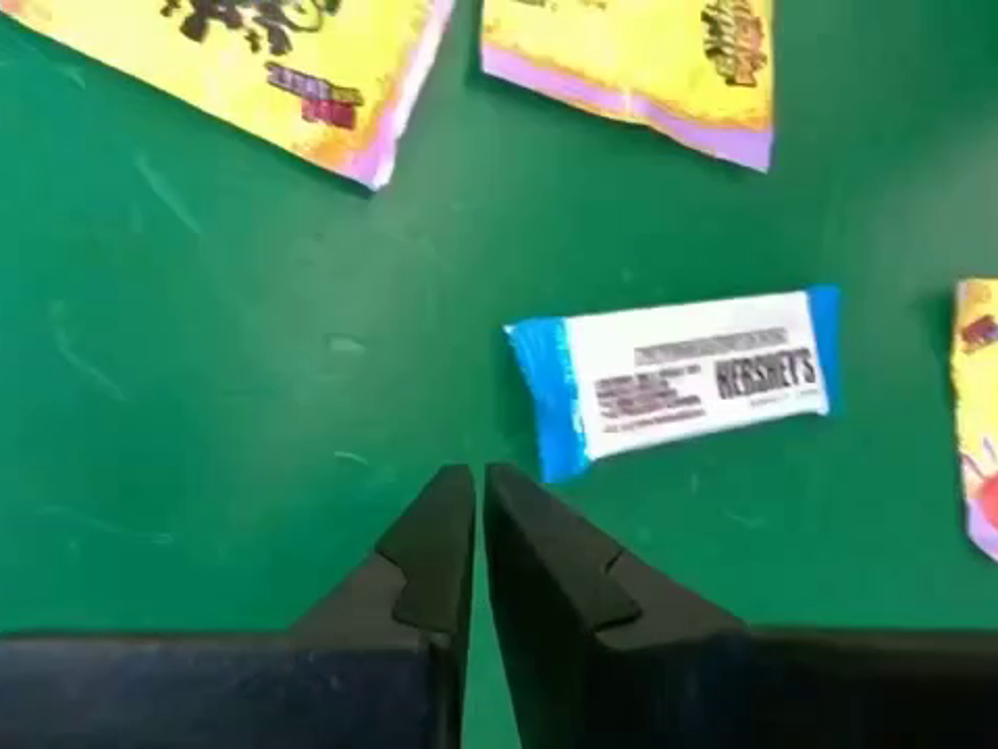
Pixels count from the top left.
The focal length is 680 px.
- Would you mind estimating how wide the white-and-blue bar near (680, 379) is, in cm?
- about 3.0 cm
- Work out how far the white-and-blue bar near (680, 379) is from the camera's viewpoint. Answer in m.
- about 0.148 m
